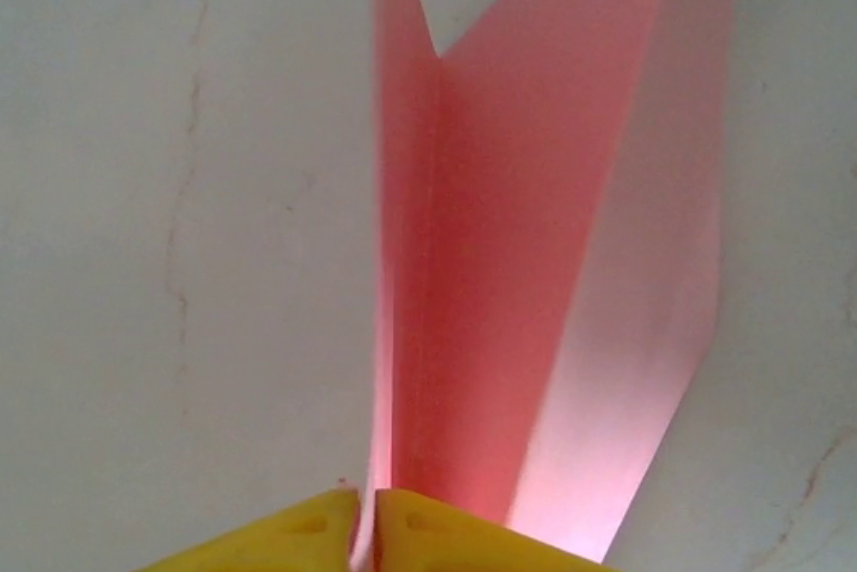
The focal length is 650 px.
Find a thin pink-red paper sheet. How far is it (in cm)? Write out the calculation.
Position in the image: (553, 148)
Edges: (382, 222), (716, 224)
Apparent size = √((716 - 382)² + (224 - 222)²) = 334 px
Actual size ≈ 7.4 cm
Distance from the camera = focal length × actual size / apparent size = 650 × 7.4 / 334 = 14.4 cm
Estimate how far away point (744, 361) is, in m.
0.126
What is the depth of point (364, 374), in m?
0.162
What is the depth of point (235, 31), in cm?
18.9
